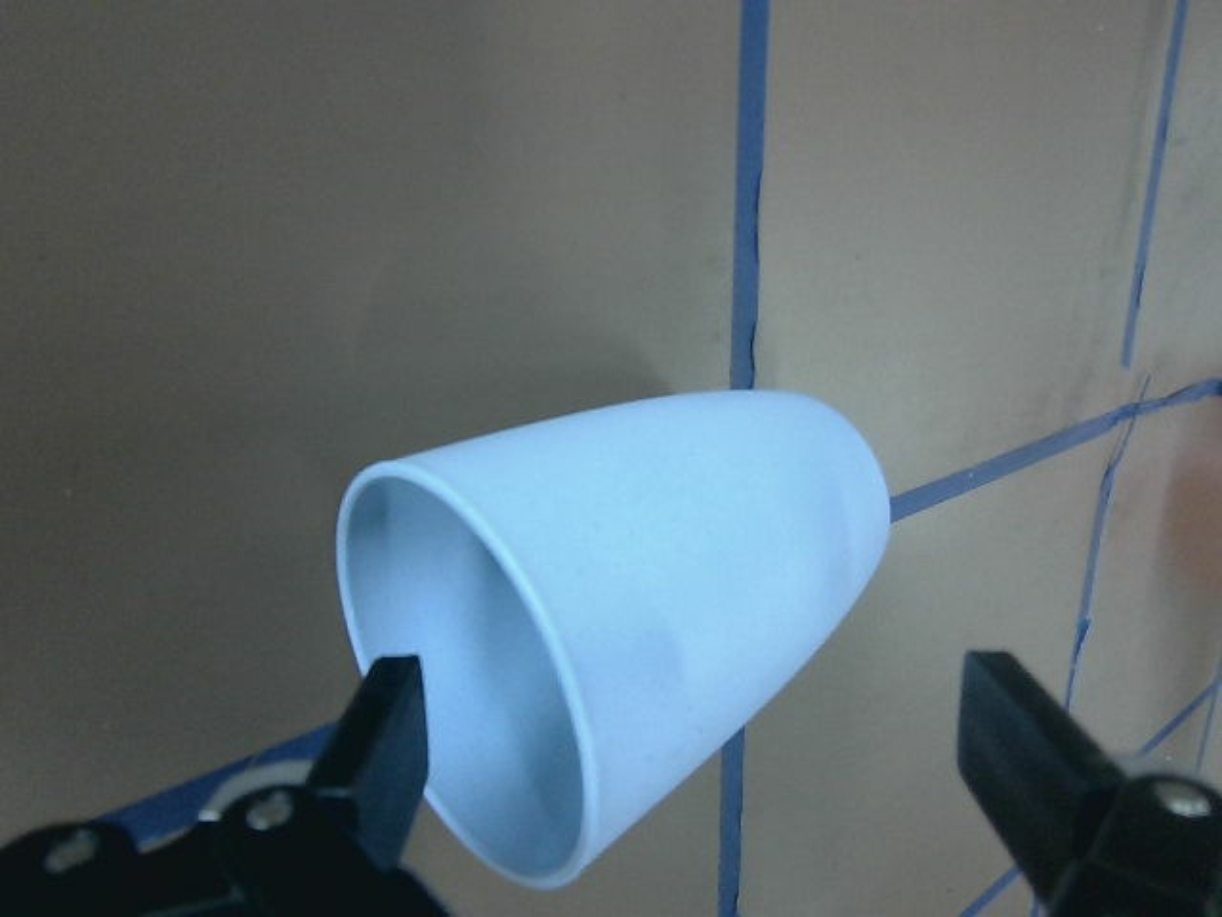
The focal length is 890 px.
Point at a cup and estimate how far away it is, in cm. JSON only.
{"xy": [604, 581], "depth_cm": 14.3}
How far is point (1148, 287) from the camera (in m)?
0.394
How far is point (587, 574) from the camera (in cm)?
14.1
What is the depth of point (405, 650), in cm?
18.4
